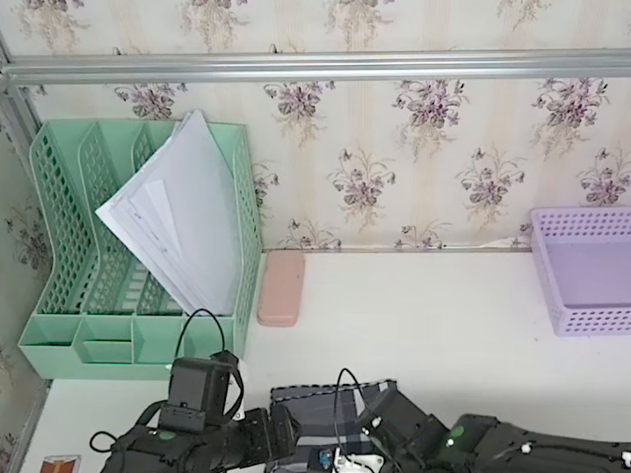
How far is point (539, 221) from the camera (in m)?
1.201
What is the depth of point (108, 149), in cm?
108.6
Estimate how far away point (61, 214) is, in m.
1.102
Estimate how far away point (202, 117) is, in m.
1.034
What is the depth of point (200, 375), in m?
0.682
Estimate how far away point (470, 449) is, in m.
0.638
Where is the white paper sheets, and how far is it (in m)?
(179, 212), 0.966 m
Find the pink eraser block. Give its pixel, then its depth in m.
(281, 284), 1.191 m
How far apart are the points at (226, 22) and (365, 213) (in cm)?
41.5
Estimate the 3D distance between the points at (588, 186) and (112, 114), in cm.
83.7
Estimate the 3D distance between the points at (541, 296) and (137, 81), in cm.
77.0
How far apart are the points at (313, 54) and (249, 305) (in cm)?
43.1
